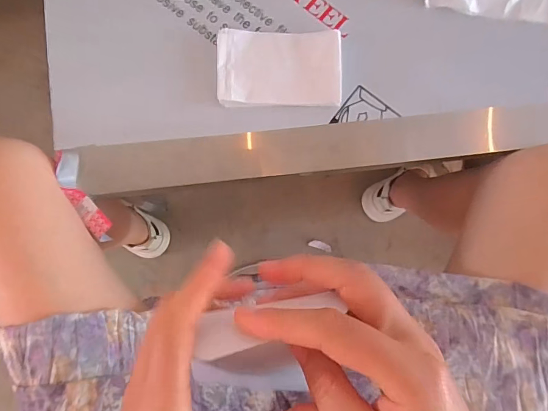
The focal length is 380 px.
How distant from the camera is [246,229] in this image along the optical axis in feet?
2.952

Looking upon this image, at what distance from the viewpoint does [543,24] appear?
18.76 inches

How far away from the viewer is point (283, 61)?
0.425 metres

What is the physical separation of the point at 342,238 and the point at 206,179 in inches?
21.38

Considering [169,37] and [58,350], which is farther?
[169,37]

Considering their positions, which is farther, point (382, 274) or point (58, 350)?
point (382, 274)

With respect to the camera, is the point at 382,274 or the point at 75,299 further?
the point at 382,274

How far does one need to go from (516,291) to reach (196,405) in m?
0.296

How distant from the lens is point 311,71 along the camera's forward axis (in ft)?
1.396

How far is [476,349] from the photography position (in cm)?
33.4

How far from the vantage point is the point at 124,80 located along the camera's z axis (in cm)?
41.2

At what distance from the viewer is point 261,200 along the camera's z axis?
0.885 m

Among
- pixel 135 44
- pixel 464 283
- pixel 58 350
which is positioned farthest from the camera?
pixel 135 44

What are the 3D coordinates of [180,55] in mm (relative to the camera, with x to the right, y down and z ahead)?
(-105, -167, 422)

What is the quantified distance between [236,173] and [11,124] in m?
0.831

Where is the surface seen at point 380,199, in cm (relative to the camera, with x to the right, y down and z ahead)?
(23.0, -1.3, 84.9)

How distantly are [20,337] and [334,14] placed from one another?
0.446 meters

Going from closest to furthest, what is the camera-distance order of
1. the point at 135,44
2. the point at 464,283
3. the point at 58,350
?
the point at 58,350 < the point at 464,283 < the point at 135,44

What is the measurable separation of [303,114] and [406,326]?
291 mm

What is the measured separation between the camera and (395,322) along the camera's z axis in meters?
0.186

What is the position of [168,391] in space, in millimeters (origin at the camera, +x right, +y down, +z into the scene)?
(-47, 83, 169)

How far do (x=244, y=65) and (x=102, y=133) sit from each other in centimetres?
16.9

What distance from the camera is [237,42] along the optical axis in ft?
1.358
